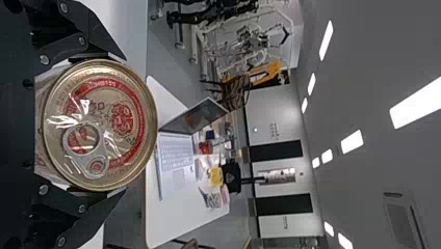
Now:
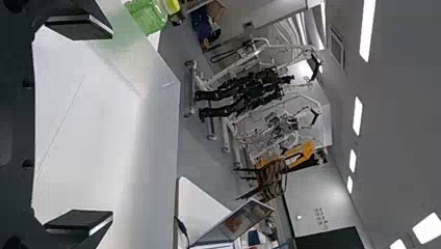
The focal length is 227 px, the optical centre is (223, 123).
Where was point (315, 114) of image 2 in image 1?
[286, 33]
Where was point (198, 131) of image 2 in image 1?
[166, 36]
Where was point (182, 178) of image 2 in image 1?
[149, 77]
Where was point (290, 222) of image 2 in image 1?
[247, 133]
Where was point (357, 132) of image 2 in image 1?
[322, 57]
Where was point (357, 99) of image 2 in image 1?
[330, 22]
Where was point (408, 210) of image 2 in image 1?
[342, 127]
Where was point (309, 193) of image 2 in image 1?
[267, 109]
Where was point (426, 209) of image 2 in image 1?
[354, 127]
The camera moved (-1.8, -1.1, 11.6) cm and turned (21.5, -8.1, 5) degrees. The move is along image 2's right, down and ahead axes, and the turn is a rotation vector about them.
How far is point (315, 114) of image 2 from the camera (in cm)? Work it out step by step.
Match in image 1: (286, 33)
Lens distortion: small
Corrected for the turn = (286, 33) rotated by (-21.5, 8.1, -5) degrees = (312, 114)
Parallax in x = 312 - 315 = -3 px, too small to triangulate
Estimated depth ≈ 383.8 cm
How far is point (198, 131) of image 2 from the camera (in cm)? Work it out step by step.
Match in image 1: (166, 36)
Lens distortion: small
Corrected for the turn = (166, 36) rotated by (-21.5, 8.1, -5) degrees = (199, 130)
Parallax in x = 199 - 198 = 1 px, too small to triangulate
Estimated depth ≈ 311.5 cm
